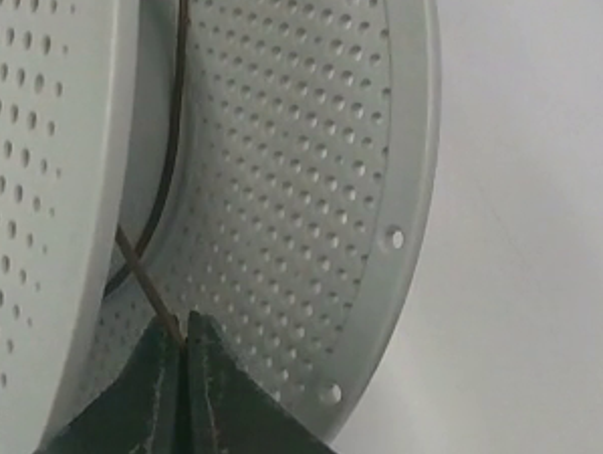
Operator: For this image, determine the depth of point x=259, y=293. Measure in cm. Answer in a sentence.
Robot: Measured from the camera, point x=259, y=293 is 16.1 centimeters away.
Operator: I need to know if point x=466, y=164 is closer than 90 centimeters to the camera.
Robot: yes
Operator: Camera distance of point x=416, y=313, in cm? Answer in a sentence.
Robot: The camera sees point x=416, y=313 at a depth of 48.7 centimeters.
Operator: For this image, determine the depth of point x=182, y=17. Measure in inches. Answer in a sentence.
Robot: The distance from the camera to point x=182, y=17 is 7.1 inches.
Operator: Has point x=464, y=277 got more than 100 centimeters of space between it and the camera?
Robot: no
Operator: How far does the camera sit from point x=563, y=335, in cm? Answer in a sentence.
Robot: The camera is separated from point x=563, y=335 by 48.0 centimeters.
